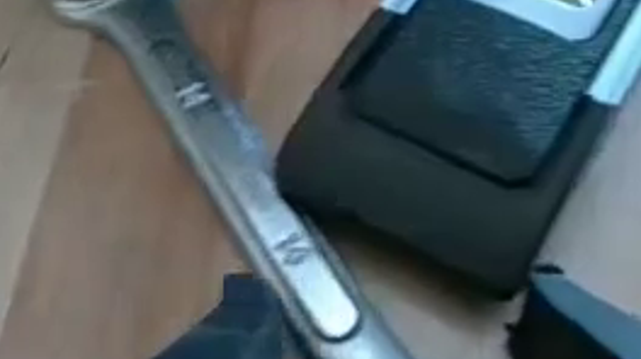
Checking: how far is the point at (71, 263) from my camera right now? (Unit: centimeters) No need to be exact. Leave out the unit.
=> 11
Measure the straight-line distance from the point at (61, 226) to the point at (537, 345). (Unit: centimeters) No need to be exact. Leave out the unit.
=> 7
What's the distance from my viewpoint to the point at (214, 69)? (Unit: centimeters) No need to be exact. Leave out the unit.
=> 12
